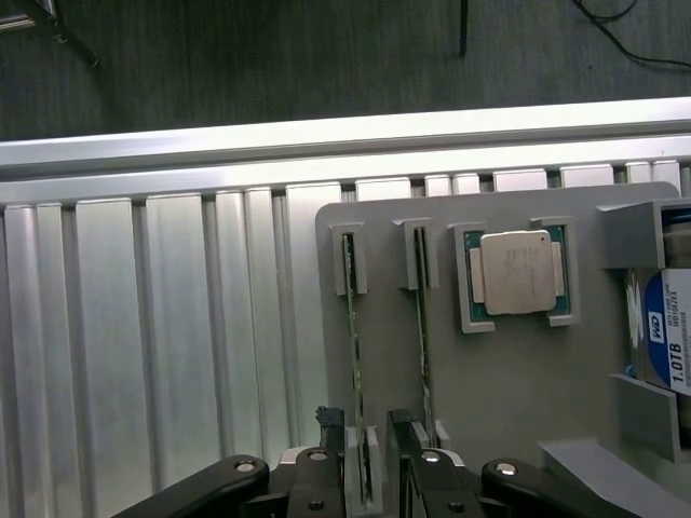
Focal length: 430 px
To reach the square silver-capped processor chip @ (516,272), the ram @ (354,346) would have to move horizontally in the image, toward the right.
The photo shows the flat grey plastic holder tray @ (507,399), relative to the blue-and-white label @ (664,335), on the left.
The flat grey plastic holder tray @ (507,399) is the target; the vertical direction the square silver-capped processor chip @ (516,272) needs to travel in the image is down.
